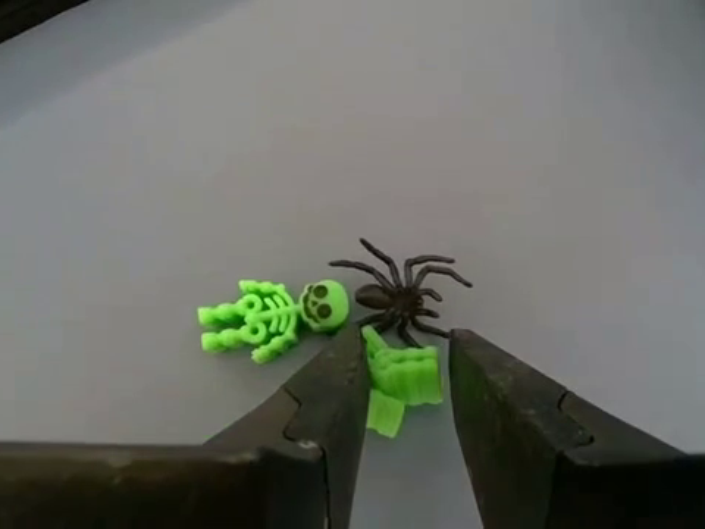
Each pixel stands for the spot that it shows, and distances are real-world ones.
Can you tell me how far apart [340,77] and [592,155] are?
0.065 meters

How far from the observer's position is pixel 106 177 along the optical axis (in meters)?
0.115

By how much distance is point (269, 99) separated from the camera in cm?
11.9

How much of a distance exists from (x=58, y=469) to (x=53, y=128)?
0.358ft

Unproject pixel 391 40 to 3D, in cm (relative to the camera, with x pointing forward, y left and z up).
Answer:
(12.3, -1.0, 5.8)

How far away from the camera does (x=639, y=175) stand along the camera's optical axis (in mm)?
116

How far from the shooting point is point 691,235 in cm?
11.3

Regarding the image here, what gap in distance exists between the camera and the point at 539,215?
11.4 centimetres

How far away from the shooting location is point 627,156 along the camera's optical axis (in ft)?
0.383

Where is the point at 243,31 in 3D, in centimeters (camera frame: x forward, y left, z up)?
(12.3, 2.8, 6.0)

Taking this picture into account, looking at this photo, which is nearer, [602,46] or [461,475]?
[461,475]

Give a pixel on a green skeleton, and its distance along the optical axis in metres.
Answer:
[268, 319], 0.105 metres

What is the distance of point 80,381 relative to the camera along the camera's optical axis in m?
0.105

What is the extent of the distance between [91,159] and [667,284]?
141mm

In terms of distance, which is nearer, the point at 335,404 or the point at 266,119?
the point at 335,404

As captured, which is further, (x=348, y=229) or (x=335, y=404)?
(x=348, y=229)

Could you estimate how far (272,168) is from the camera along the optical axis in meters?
0.116

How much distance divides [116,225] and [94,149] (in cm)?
2.1

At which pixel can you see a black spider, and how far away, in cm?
(401, 291), 10.9 cm
